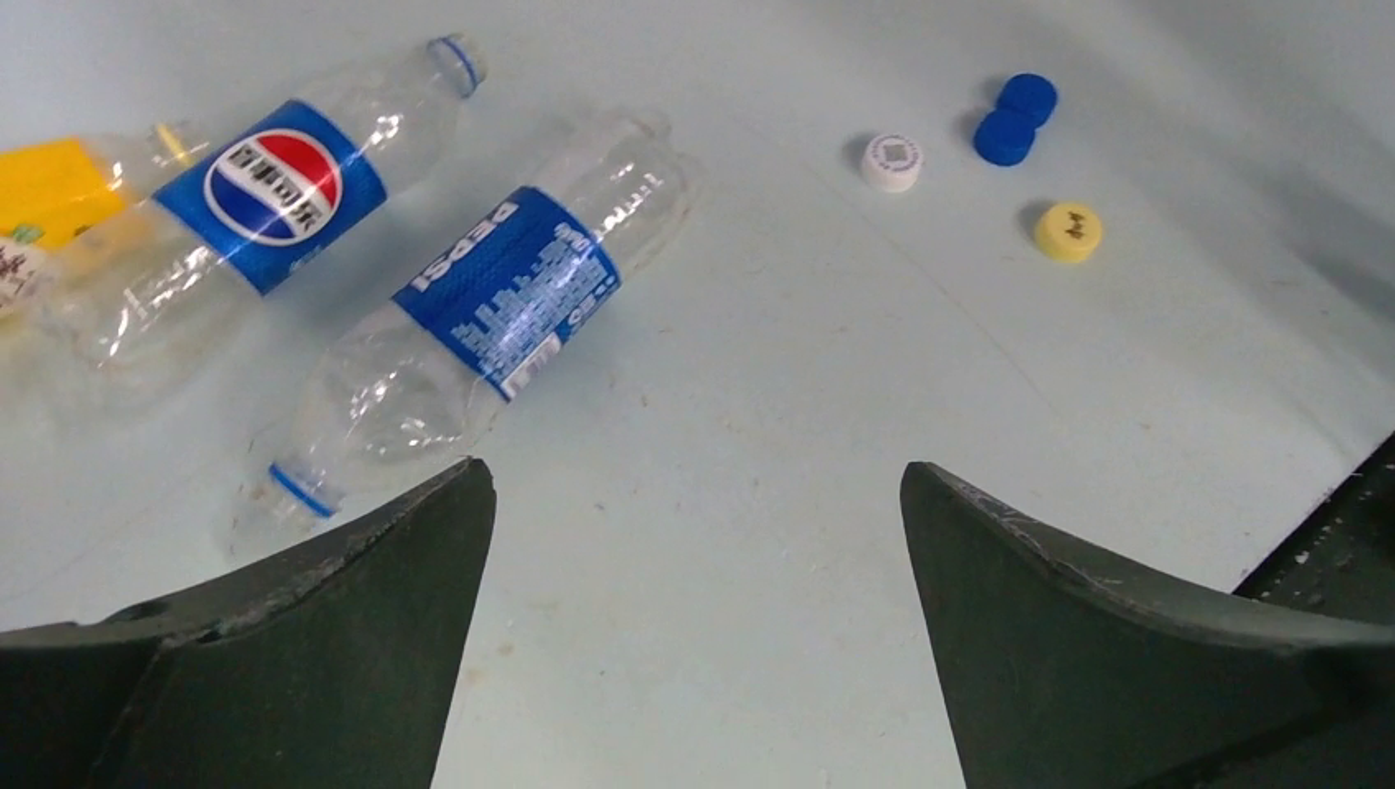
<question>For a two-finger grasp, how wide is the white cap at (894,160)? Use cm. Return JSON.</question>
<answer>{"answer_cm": 2.9}</answer>
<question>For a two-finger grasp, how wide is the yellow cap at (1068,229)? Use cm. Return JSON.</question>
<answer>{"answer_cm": 3.3}</answer>
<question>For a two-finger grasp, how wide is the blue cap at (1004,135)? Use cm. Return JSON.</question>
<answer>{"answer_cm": 2.9}</answer>
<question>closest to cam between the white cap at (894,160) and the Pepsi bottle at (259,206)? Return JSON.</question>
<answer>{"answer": "Pepsi bottle"}</answer>
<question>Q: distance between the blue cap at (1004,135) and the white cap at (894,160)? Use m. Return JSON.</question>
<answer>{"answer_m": 0.059}</answer>
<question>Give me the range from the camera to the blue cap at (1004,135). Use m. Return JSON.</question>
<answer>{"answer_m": 0.372}</answer>
